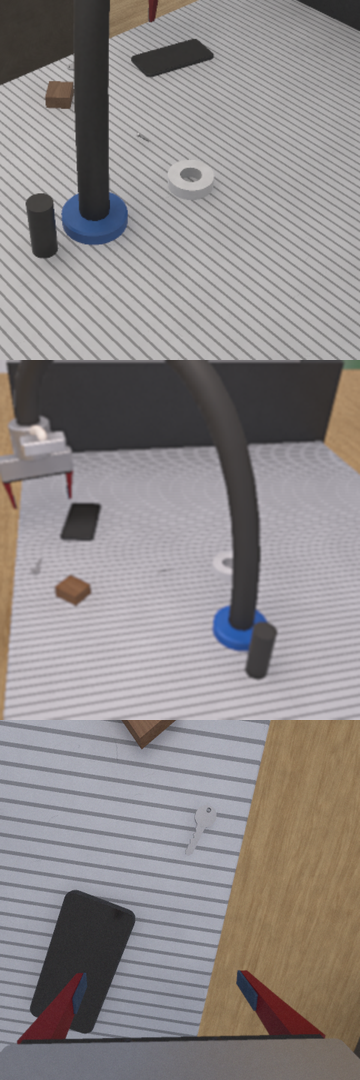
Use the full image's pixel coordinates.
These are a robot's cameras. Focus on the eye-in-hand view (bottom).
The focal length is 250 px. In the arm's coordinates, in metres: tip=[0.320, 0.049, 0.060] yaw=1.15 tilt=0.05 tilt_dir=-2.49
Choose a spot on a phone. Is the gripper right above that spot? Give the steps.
Phone: pixel (82, 949)
Where the gripper would land: (159, 934)
Gap right in the picture ≈ -0.073 m
Gap up in the picture ≈ -0.012 m
Picture right, in the arm's axes = (cos(yaw), sin(yaw)) = (cos(1.15), sin(1.15)) = (0.408, 0.913)
Picture up, in the arm's axes = (-sin(yaw), cos(yaw)) = (-0.913, 0.408)
Move = gap right × picture right + gap up × picture up = -0.073 × (0.408, 0.913) + (-0.012) × (-0.913, 0.408) = (-0.019, -0.072) m
New position = tip + move = (0.320, 0.049) + (-0.019, -0.072) = (0.301, -0.023) m
Length of the move = √((-0.019)² + (-0.072)²) = 0.074 m
Lined up (within 0.02 m)? 0.074 ≥ 0.02, so no
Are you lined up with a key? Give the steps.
Key: pixel (202, 824)
Where the gripper would land: (159, 934)
Gap right in the picture ≈ 0.036 m
Gap up in the picture ≈ 0.101 m
Picture right, in the arm's axes = (cos(yaw), sin(yaw)) = (cos(1.15), sin(1.15)) = (0.408, 0.913)
Picture up, in the arm's axes = (-sin(yaw), cos(yaw)) = (-0.913, 0.408)
Move = gap right × picture right + gap up × picture up = 0.036 × (0.408, 0.913) + 0.101 × (-0.913, 0.408) = (-0.078, 0.074) m
New position = tip + move = (0.320, 0.049) + (-0.078, 0.074) = (0.242, 0.123) m
Length of the move = √((-0.078)² + 0.074²) = 0.108 m
Lined up (within 0.02 m)? 0.108 ≥ 0.02, so no
